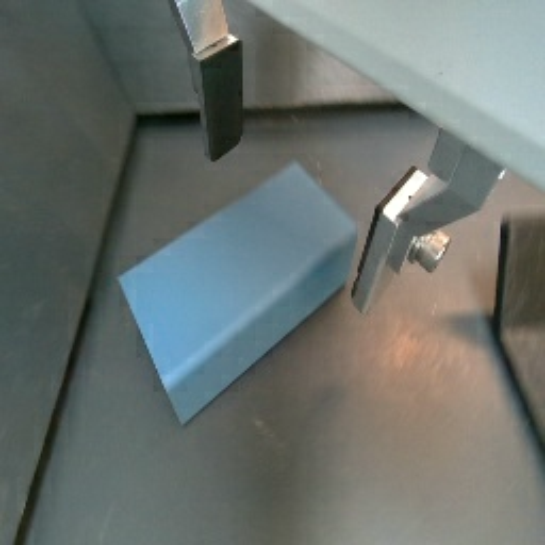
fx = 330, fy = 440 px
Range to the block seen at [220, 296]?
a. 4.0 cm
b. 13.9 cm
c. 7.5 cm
b
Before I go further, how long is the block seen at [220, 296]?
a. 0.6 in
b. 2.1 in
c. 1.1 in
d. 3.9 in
d
